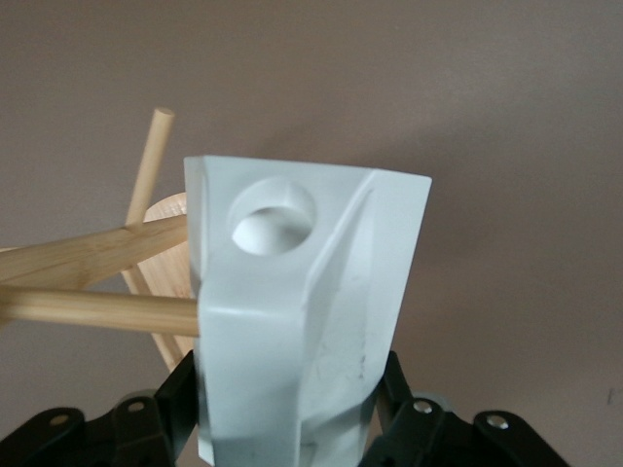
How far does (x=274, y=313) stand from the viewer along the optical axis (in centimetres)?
8.5

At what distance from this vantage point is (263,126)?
0.362 m

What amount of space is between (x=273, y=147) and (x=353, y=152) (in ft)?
0.259

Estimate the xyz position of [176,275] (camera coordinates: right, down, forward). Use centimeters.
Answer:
(-13.3, 3.7, 36.3)

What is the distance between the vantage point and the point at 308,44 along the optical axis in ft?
1.170

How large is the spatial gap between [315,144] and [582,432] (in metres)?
0.436

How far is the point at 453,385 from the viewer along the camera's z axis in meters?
0.406

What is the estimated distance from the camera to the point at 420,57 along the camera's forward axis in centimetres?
36.5

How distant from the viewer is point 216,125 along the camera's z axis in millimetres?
359

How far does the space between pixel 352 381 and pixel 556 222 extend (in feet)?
1.195

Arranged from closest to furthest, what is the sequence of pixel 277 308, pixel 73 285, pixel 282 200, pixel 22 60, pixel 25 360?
pixel 277 308 < pixel 282 200 < pixel 73 285 < pixel 22 60 < pixel 25 360

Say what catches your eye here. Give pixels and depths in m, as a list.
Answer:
- cup (302, 311): 0.086 m

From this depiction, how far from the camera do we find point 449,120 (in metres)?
0.374

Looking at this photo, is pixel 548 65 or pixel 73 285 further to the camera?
pixel 548 65

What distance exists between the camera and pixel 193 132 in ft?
1.177

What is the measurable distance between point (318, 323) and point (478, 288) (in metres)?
0.339

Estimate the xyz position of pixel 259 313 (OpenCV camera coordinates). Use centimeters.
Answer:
(-1.2, 1.7, 8.5)

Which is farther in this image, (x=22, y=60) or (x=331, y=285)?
(x=22, y=60)
